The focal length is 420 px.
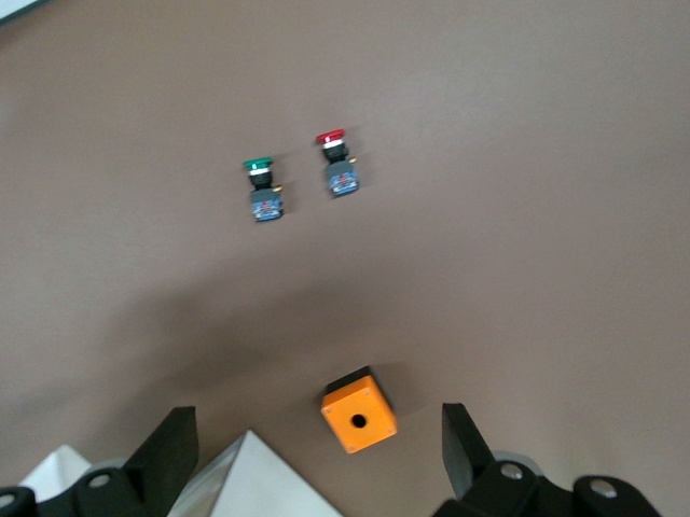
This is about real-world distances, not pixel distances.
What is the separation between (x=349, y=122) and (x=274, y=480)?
0.505 m

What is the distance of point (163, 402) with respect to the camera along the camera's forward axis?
63.5 cm

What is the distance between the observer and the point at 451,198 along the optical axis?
0.543 metres

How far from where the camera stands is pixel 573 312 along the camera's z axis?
566mm

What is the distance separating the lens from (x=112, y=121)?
0.547m

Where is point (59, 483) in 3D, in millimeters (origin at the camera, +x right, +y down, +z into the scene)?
(-270, 209, 388)

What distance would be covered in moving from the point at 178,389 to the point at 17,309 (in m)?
0.265

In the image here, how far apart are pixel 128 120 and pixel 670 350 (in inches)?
31.32

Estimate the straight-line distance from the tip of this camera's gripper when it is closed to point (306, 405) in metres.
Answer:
0.486

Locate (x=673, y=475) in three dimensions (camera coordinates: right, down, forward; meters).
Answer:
(0.478, 0.317, 0.609)

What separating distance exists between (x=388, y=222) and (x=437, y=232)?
0.215ft

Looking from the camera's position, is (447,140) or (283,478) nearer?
(447,140)

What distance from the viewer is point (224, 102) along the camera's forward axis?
0.534 meters

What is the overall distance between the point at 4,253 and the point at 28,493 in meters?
0.655

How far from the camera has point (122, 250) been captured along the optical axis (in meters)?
0.586

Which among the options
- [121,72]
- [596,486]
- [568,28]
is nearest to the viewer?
[596,486]

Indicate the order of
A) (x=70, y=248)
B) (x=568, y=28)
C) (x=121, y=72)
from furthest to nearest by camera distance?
(x=70, y=248), (x=121, y=72), (x=568, y=28)

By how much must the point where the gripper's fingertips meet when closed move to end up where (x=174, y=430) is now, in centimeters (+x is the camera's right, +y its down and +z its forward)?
(-4.5, -0.5, -3.0)

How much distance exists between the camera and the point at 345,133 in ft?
1.749

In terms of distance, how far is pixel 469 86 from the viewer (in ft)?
1.678

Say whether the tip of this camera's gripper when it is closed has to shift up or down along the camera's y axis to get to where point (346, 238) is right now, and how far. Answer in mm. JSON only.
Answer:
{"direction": "up", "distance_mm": 89}

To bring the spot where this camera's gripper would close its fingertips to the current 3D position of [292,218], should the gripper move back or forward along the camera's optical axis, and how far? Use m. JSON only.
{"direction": "forward", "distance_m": 0.398}

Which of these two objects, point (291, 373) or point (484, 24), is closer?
point (484, 24)

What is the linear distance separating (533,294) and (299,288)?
320 millimetres

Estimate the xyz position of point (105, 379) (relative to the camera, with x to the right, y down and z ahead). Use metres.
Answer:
(-0.371, 0.183, 0.633)

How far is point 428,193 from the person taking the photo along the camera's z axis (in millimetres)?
543

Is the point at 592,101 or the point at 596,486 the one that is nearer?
the point at 596,486
